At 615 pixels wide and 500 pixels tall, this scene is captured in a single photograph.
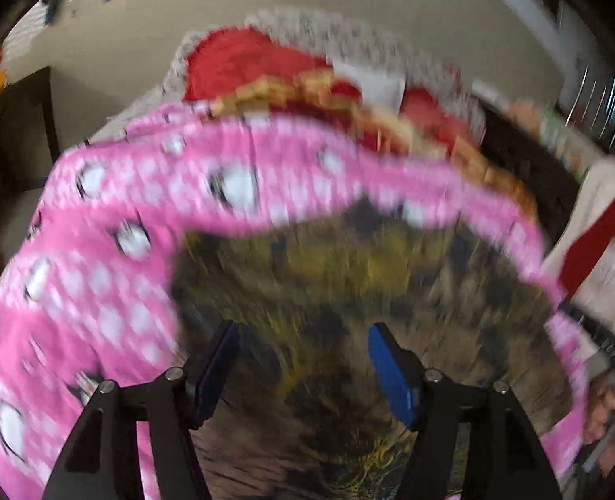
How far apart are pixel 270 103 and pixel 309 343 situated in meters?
0.295

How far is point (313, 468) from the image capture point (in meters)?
0.110

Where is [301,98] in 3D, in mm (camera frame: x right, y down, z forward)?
(-7, -210, 297)

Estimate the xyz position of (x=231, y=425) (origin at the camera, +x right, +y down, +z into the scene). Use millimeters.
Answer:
(-46, 105, 117)

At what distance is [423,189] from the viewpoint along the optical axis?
288 mm

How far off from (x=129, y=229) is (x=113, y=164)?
0.343 feet

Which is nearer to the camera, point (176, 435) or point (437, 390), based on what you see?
point (176, 435)

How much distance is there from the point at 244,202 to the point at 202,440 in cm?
19.4

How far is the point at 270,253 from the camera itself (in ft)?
0.646

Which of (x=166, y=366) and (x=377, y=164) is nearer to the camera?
(x=166, y=366)

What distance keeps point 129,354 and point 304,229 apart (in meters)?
0.172

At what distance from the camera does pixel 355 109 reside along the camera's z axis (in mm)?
347

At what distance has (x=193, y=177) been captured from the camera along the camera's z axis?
21.7 cm

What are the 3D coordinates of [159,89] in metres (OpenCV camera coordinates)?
(-0.517, -0.580, 0.625)

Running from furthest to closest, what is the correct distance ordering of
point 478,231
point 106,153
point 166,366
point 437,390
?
1. point 478,231
2. point 106,153
3. point 166,366
4. point 437,390

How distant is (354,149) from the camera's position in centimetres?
31.1

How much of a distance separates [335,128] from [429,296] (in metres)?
0.254

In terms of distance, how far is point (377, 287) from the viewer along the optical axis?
201 mm

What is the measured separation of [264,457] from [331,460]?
43 mm

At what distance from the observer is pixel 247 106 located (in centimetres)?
28.0

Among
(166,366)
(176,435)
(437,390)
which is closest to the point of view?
(176,435)

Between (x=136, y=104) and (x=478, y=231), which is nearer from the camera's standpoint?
(x=478, y=231)

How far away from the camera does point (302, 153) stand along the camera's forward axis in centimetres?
26.6
